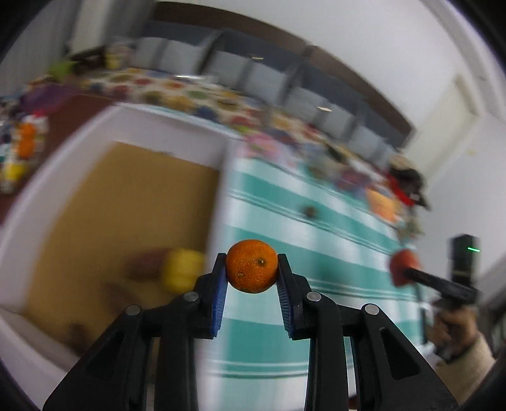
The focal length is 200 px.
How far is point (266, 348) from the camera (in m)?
0.252
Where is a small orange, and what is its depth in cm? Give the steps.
Position in the image: (252, 260)
Opposite edges: (251, 239), (251, 293)
Apparent size = 293 - 239 = 54 px
Physical size ≈ 3.1 cm
Distance = focal length * physical size / apparent size = 200 * 3.1 / 54 = 11.5 cm
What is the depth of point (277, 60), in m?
1.000
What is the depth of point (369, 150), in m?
1.313
